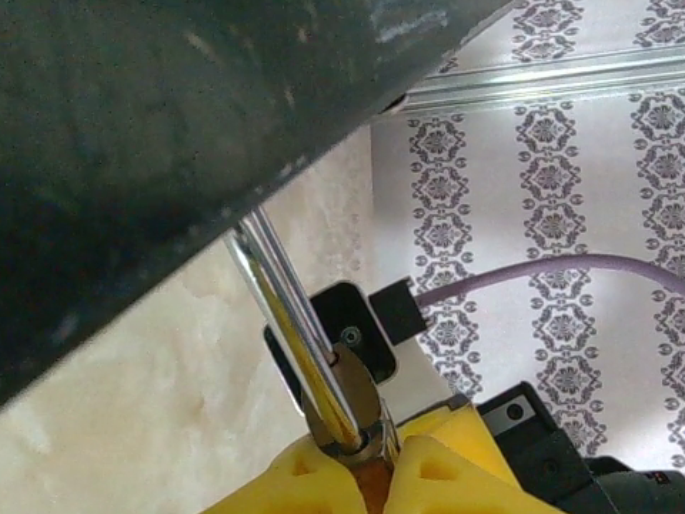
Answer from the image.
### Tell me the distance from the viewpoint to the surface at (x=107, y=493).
The camera sees the surface at (x=107, y=493) at a depth of 0.177 m.

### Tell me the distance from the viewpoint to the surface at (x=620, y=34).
The camera sees the surface at (x=620, y=34) at a depth of 0.602 m.

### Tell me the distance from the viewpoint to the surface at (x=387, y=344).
The camera sees the surface at (x=387, y=344) at a depth of 0.209 m.

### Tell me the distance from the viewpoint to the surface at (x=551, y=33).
The camera sees the surface at (x=551, y=33) at a depth of 0.600 m.

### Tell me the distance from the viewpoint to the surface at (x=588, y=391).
The camera sees the surface at (x=588, y=391) at a depth of 0.609 m.

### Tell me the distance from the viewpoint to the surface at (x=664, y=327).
The camera sees the surface at (x=664, y=327) at a depth of 0.601 m.

